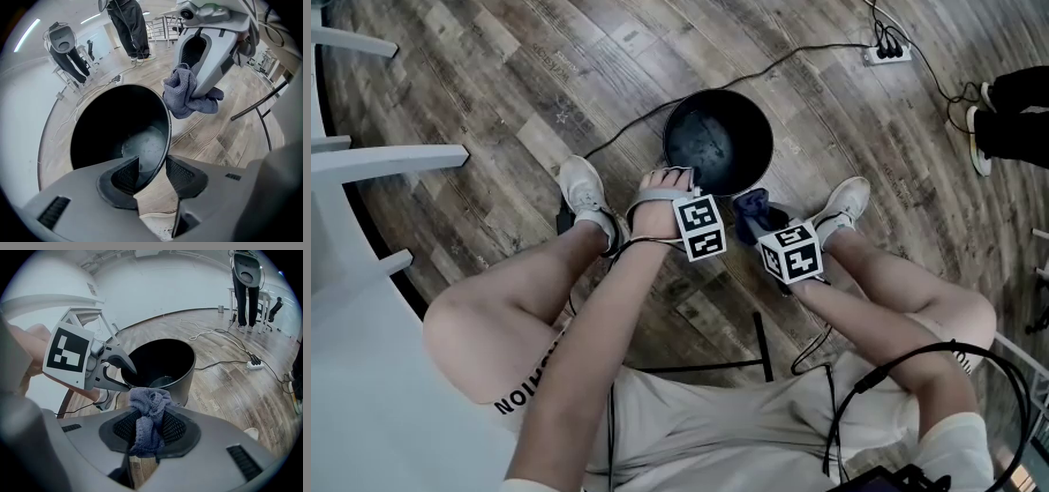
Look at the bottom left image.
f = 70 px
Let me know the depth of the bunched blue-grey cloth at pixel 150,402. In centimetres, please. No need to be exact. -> Approximately 10 centimetres
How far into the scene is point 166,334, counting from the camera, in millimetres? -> Approximately 984 millimetres
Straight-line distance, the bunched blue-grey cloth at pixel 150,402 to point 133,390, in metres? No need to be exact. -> Approximately 0.03 metres
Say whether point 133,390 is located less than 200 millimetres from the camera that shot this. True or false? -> True
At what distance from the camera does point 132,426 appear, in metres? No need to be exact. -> Approximately 0.07 metres
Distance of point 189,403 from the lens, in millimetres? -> Approximately 298 millimetres
